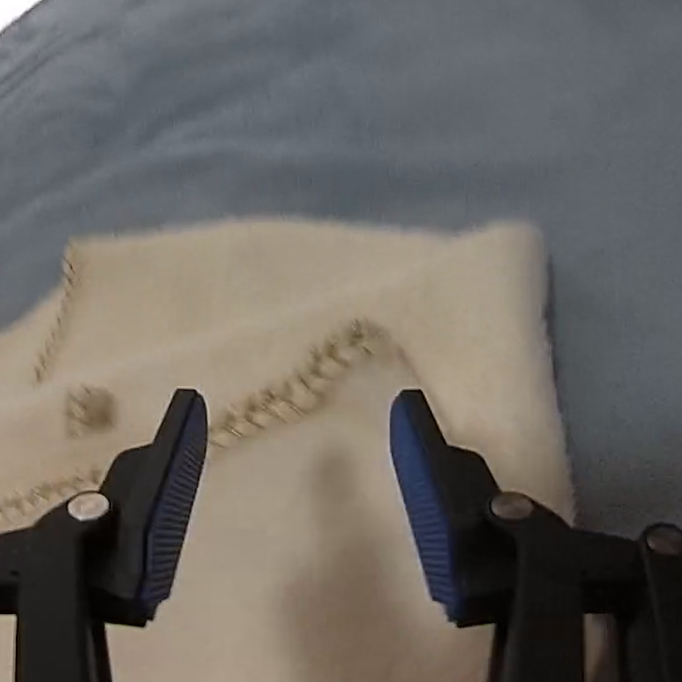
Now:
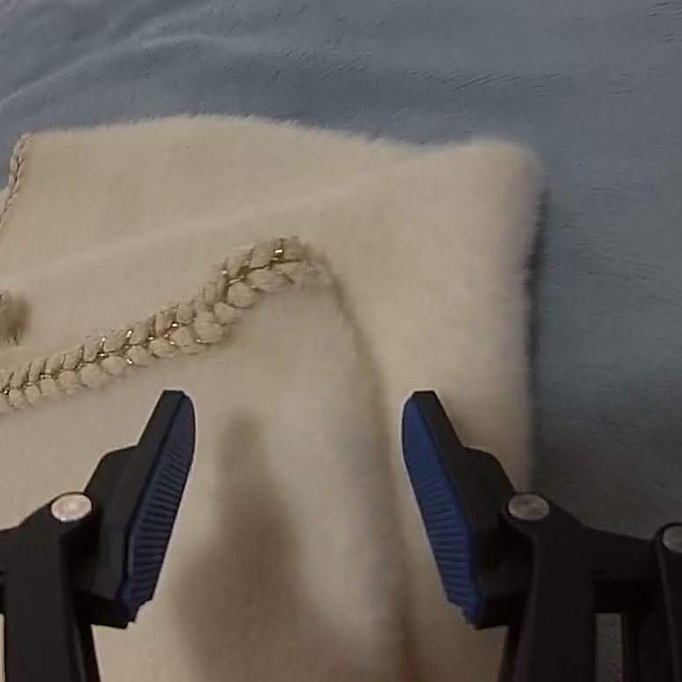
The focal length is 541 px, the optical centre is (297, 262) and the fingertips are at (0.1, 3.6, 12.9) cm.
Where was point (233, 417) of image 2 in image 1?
[332, 468]
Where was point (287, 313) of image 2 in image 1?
[369, 379]
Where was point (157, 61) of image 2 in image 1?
[192, 166]
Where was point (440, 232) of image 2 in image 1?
[477, 303]
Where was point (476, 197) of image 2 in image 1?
[501, 272]
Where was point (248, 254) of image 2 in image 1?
[331, 334]
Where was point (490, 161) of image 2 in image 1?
[508, 242]
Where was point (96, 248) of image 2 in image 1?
[173, 340]
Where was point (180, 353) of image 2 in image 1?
[281, 421]
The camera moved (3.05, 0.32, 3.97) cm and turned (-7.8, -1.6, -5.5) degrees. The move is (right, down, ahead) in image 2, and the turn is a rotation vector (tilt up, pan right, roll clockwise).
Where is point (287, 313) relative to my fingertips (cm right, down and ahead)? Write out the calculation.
Match in image 1: (369, 379)
Lens distortion: small
Without the rotation = (369, 379) rotated by (7.8, 1.6, 5.5) degrees = (375, 311)
Disparity in x = 375 - 287 = 88 px
Pixels from centre = 375 - 297 = 78 px
Depth = (focal length * move right - pixels from centre * move ahead) / disparity = (541 * 3.05 - 78 * 3.97) / 88 = (1650.05 - 309.66) / 88 = 1340.39 / 88 = 15.2 cm
Right of the camera = (x - centre x) * depth / focal length = (287 - 297) * 15.2 / 541 = -0.3 cm
Down from the camera = (y - centre y) * depth / focal length = (313 - 262) * 15.2 / 541 = 1.4 cm
Offset = (right, down, depth) - fingertips = (-0.3, 1.4, 15.2) - (0.1, 3.6, 12.9) = (-0.4, -2.2, 2.3) cm
Between the fingers? no
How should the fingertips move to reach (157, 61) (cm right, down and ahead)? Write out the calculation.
Match in image 1: (192, 166)
Lens distortion: too large to triangulate
Depth by eye ≈ 29.4 cm
Right of the camera ≈ -8.2 cm
Down from the camera ≈ -11.8 cm
Offset = (right, down, depth) - fingertips = (-8.2, -11.8, 29.4) - (0.1, 3.6, 12.9) = (-8.3, -15.4, 16.5) cm
Between the fingers? no
